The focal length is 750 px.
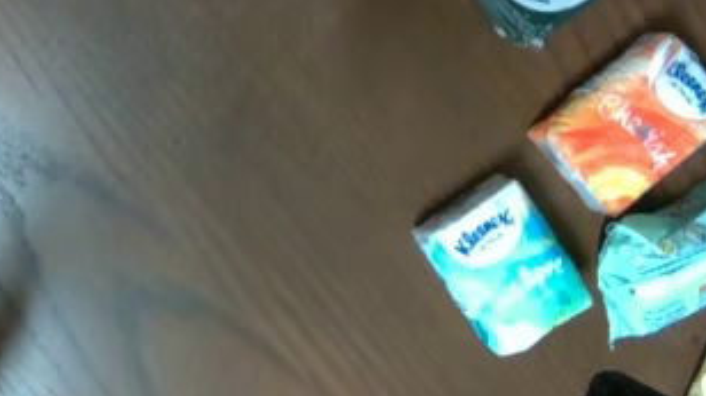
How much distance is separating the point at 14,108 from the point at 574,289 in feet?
0.897

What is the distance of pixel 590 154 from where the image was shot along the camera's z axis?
36.3 centimetres

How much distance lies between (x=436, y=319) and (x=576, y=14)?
0.527 ft

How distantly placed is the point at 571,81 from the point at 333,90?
0.117 metres

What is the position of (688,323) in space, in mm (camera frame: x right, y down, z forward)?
(169, 64, 427)

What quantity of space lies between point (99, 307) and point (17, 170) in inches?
3.12

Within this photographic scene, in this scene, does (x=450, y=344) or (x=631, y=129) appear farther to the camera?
(x=450, y=344)

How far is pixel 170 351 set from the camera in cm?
36.9

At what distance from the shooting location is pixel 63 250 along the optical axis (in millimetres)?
347

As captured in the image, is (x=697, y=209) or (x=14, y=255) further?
(x=697, y=209)

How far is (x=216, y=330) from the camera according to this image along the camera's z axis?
37.2cm

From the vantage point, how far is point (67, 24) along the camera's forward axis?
0.326 metres

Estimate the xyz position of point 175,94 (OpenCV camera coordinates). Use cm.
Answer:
(-8.4, -4.9, 34.4)

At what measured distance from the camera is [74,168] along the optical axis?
13.39 inches

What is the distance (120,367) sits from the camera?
365 millimetres

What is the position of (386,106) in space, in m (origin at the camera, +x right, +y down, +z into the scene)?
(0.015, -0.044, 0.367)

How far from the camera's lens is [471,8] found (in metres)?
0.367

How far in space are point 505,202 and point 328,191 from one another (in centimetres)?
8.1

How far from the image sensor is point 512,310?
36.5 cm

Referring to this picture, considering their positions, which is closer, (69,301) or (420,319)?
(69,301)

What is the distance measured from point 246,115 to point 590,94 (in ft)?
0.516
